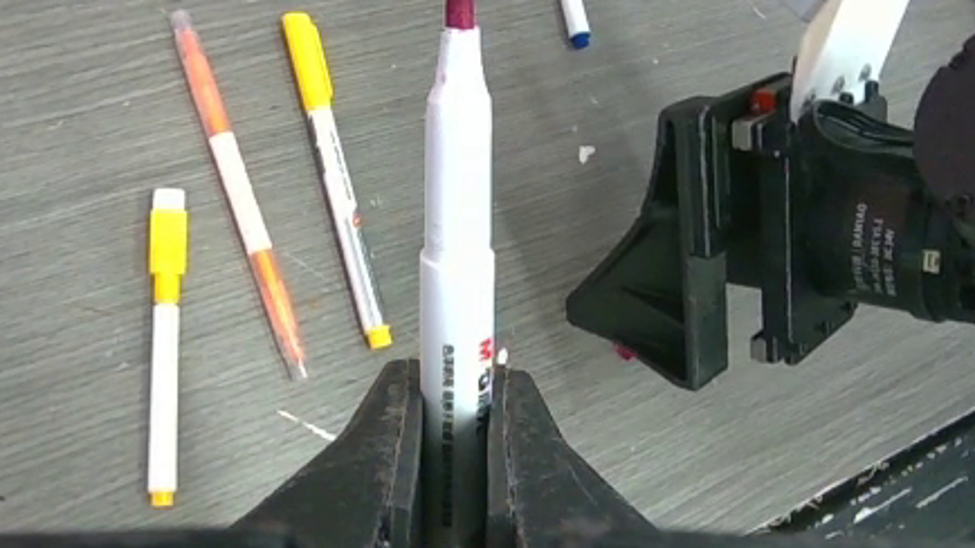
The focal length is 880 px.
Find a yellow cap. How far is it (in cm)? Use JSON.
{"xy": [304, 39], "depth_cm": 35.8}
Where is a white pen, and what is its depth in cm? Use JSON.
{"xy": [457, 259], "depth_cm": 11.2}
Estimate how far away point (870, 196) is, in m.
0.268
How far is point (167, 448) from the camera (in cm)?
31.3
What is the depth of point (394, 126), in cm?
37.7
